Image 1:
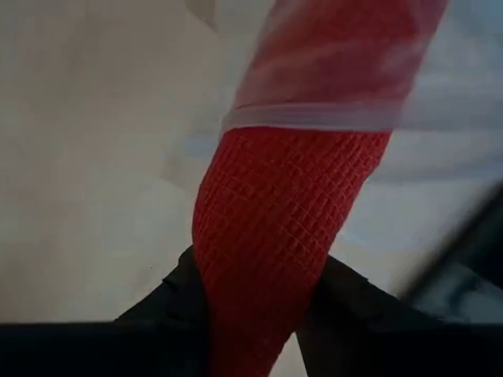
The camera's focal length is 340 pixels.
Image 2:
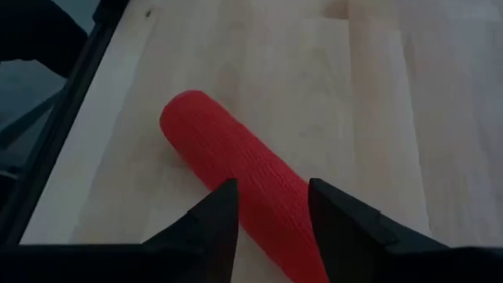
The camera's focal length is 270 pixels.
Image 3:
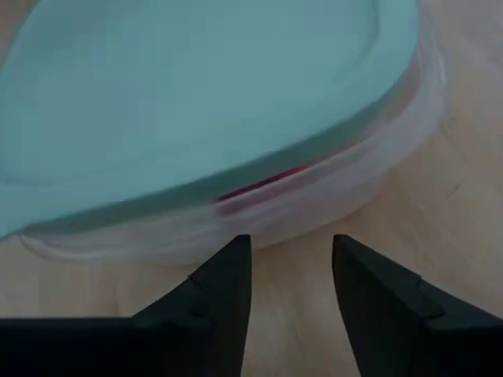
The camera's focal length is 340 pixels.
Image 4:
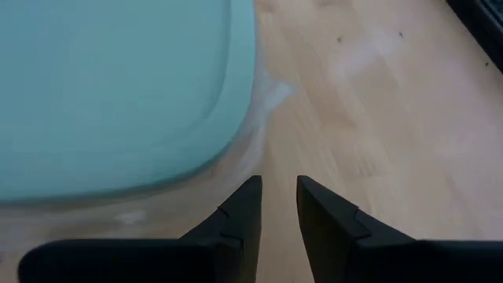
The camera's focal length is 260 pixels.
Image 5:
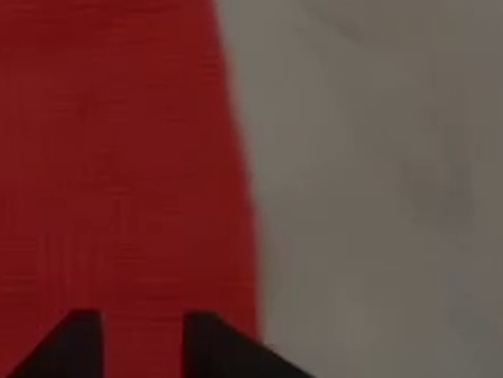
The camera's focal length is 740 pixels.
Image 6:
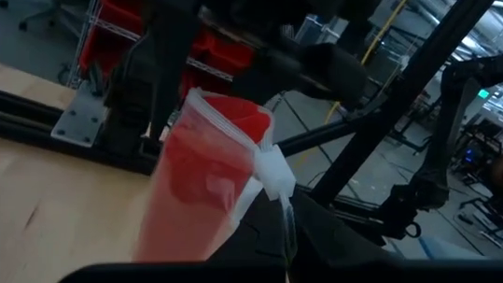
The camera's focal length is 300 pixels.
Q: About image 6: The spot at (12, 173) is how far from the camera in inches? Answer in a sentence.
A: That's 13.3 in.
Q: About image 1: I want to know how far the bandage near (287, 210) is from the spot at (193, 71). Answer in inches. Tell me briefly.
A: roughly 6.7 in
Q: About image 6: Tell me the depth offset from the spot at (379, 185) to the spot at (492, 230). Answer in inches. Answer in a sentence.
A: It's 19.7 in farther away.
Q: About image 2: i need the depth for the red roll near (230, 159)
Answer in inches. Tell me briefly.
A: About 5.6 in.
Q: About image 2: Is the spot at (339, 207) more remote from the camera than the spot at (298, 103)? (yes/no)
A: no
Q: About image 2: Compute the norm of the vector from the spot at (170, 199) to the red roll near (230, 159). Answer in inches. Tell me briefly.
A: Somewhere around 2.2 in.
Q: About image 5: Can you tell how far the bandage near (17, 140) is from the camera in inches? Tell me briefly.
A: Looks like 6.1 in.
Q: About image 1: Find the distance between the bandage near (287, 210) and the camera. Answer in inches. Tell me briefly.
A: About 2.9 in from the camera.
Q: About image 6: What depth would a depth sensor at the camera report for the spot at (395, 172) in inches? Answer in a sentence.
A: That's 151.0 in.
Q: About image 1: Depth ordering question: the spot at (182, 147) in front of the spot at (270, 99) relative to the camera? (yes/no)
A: no
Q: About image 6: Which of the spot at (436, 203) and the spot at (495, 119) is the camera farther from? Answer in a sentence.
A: The farther one is the spot at (495, 119).
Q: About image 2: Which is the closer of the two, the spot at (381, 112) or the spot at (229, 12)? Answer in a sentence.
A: It's the spot at (381, 112).
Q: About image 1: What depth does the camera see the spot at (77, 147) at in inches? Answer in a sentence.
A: The spot at (77, 147) sits about 8.1 in away.
